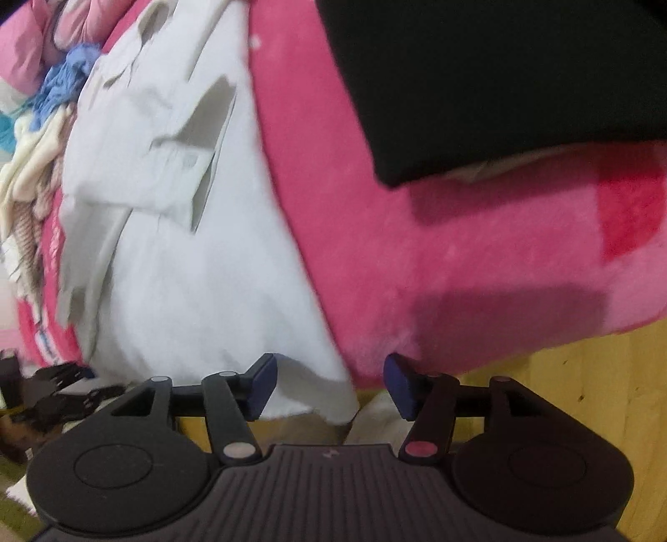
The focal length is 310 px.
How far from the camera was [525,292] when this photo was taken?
112 mm

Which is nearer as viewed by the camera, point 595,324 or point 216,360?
point 595,324

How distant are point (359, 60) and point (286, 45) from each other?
114 millimetres

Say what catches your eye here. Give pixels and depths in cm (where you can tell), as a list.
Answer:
- black cloth (500, 84)
- blanket (480, 259): 11.9 cm
- shirt (188, 292): 18.5 cm

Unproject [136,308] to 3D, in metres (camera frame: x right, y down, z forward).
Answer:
(-0.168, 0.020, 0.219)

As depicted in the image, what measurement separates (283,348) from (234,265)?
0.176 ft

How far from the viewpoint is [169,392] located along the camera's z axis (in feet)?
0.247

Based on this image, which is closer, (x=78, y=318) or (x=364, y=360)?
(x=364, y=360)

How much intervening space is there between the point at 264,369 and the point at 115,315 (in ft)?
0.748

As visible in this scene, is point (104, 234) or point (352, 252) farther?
point (104, 234)

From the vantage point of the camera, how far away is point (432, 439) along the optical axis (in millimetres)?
60

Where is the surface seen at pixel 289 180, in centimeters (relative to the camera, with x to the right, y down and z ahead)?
(-2.5, -5.7, 15.7)

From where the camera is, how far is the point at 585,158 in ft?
0.299

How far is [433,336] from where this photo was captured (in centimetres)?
13.2

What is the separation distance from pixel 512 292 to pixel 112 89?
0.507 meters

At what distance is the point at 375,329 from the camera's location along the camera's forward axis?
5.61 inches

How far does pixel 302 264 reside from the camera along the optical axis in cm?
15.3

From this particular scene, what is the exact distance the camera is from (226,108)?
16.5cm
